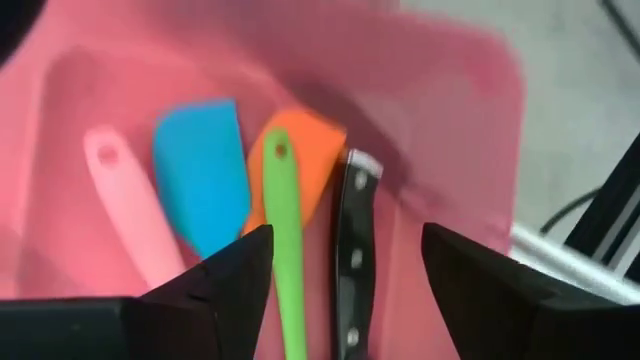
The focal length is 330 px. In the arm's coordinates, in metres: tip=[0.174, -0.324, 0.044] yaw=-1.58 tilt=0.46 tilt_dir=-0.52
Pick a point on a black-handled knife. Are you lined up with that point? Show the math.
Black-handled knife: at (350, 270)
Spot straight below the gripper: (315, 226)
Gap right in the picture ≈ 0.017 m
Gap up in the picture ≈ -0.023 m
Picture right, in the arm's axes = (cos(yaw), sin(yaw)) = (cos(-1.58), sin(-1.58)) = (-0.009, -1.000)
Picture up, in the arm's axes = (-sin(yaw), cos(yaw)) = (1.000, -0.009)
Move = gap right · picture right + gap up · picture up = 0.017 · (-0.009, -1.000) + (-0.023) · (1.000, -0.009) = (-0.023, -0.017) m
Target = tip + move = (0.174, -0.324) + (-0.023, -0.017) = (0.151, -0.341) m
Length of the move = √((-0.023)² + (-0.017)²) = 0.029 m
Lined up (within 0.02 m)? 0.029 ≥ 0.02, so no
